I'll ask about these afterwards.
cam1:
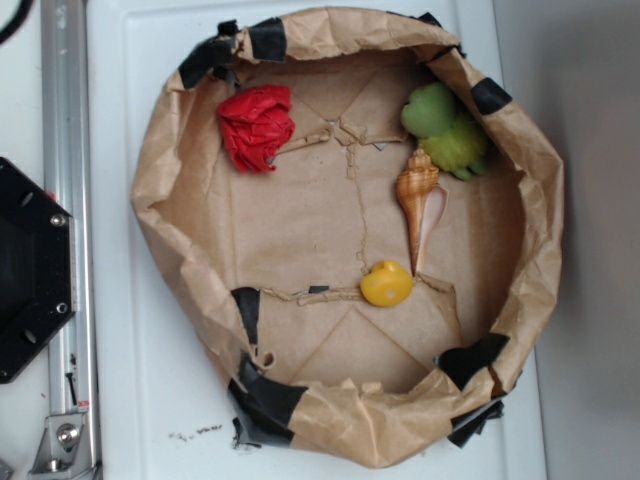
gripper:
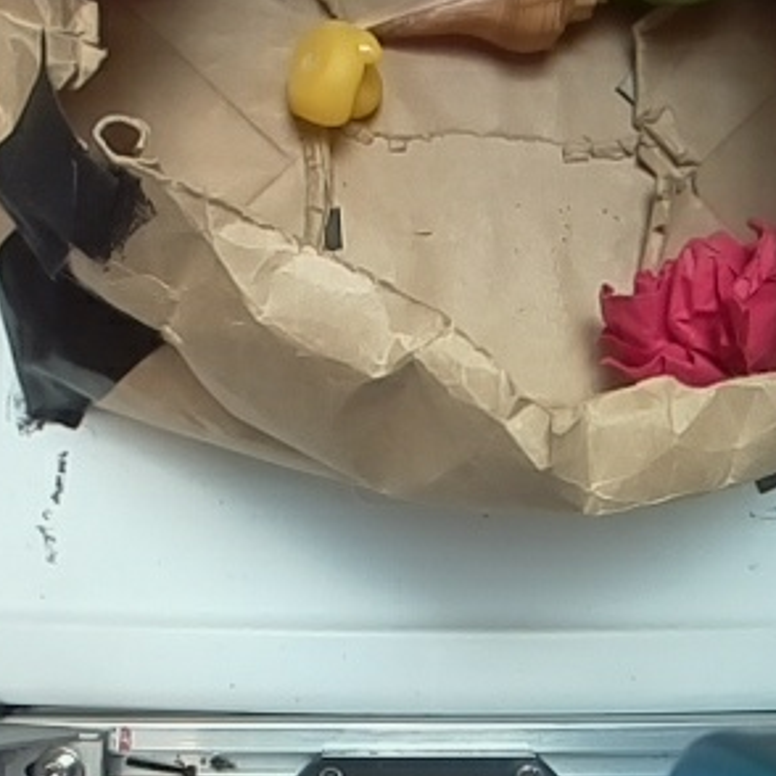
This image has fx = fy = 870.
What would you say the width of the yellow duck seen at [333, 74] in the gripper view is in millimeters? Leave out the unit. 28
